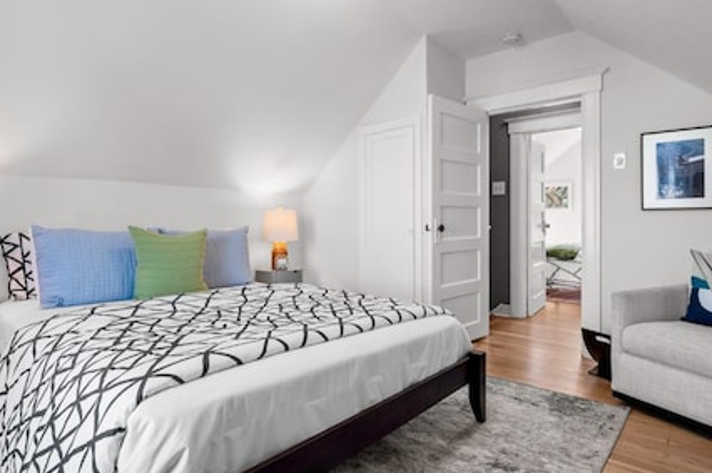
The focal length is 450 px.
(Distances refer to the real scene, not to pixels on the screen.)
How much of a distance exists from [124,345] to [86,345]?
0.51 feet

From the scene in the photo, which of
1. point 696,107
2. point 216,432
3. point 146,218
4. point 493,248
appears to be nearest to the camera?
point 216,432

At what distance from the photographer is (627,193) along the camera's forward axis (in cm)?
327

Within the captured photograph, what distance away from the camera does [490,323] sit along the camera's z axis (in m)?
4.66

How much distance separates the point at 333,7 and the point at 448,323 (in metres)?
2.20

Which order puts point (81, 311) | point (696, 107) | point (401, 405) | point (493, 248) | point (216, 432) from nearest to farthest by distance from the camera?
1. point (216, 432)
2. point (401, 405)
3. point (81, 311)
4. point (696, 107)
5. point (493, 248)

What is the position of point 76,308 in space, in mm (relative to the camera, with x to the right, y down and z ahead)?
(-1466, 372, 2411)

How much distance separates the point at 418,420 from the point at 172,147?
2552 mm

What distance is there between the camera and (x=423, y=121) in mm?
3620

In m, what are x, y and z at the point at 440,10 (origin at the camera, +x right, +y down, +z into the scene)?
(0.60, -1.62, 3.17)

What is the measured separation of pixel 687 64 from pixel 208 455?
3135mm

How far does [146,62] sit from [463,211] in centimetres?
261

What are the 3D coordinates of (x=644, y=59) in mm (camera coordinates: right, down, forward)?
(1998, -1231, 3064)

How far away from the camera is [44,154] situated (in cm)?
288

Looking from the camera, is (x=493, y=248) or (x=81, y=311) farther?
(x=493, y=248)

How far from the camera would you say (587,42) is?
3.39 m

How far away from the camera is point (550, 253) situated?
6.97 metres

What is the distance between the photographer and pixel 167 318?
2099mm

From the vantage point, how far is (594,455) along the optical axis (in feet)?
6.68

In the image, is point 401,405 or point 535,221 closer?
point 401,405

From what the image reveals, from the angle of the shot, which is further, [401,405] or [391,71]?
[391,71]

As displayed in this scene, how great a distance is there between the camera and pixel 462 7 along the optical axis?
10.2 feet

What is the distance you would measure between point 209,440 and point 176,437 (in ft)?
0.33
